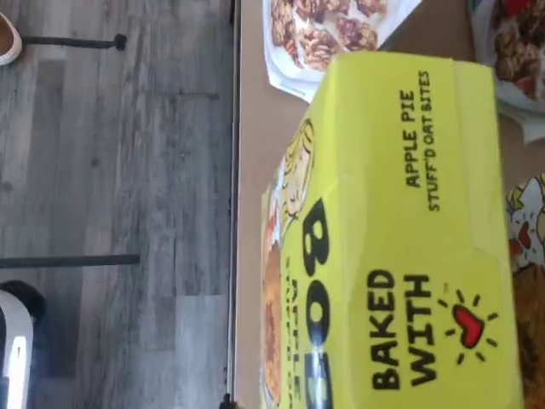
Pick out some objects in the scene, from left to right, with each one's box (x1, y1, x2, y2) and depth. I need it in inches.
- brown shoe: [0, 13, 22, 66]; 41.0 in
- yellow snack box: [261, 52, 523, 409]; 5.1 in
- white snack bag: [263, 0, 422, 102]; 10.1 in
- white snack bag: [470, 0, 545, 142]; 11.4 in

